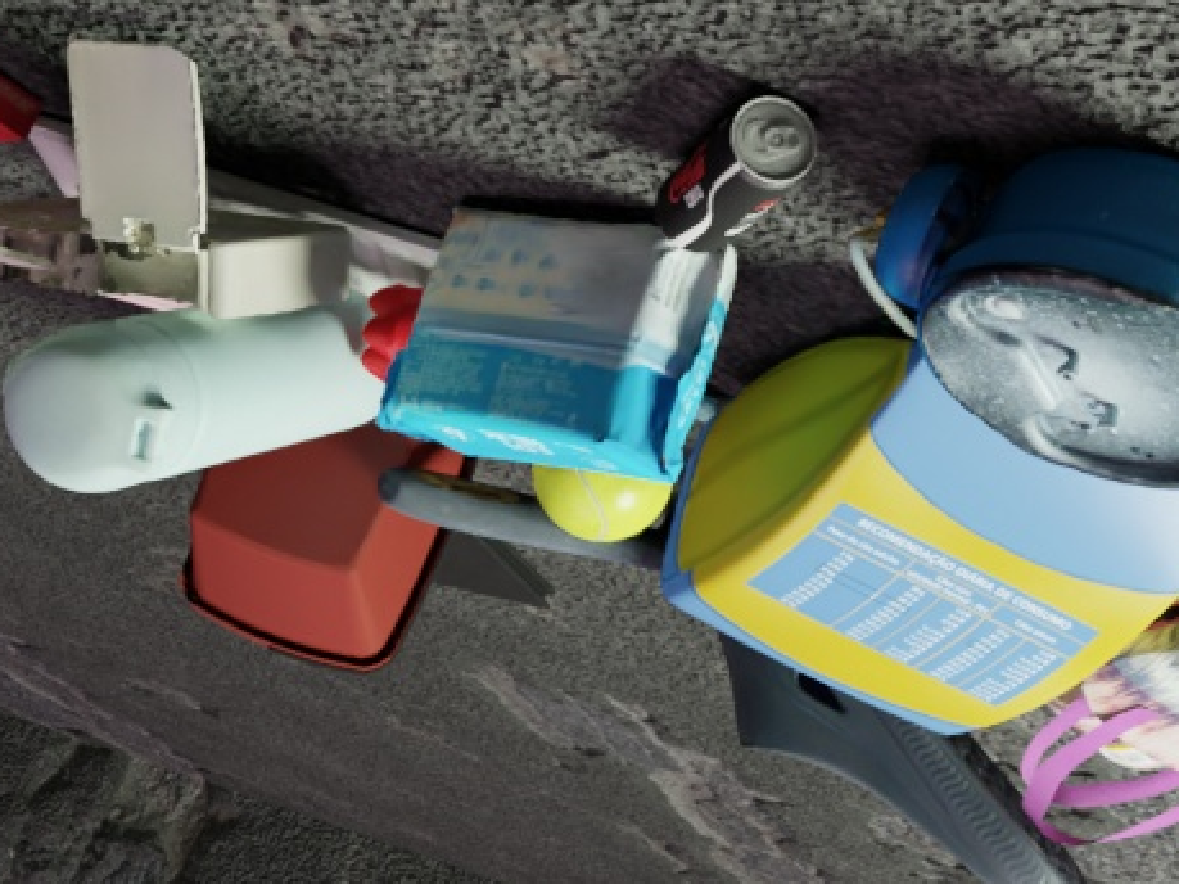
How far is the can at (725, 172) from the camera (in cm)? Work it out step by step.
Edges: (665, 242), (806, 109)
Actual size parallel to the image plane ≈ 6.5 cm
Apparent size = √((806 - 665)² + (242 - 109)²) = 194 px
Focal length ≈ 2360 px
Distance = focal length × actual size / apparent size = 2360 × 6.5 / 194 = 79.1 cm
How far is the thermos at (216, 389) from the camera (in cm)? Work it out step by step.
Edges: (4, 425), (358, 336)
Actual size parallel to the image plane ≈ 15.0 cm
Apparent size = √((358 - 4)² + (425 - 336)²) = 365 px
Distance = focal length × actual size / apparent size = 2360 × 15.0 / 365 = 97.0 cm
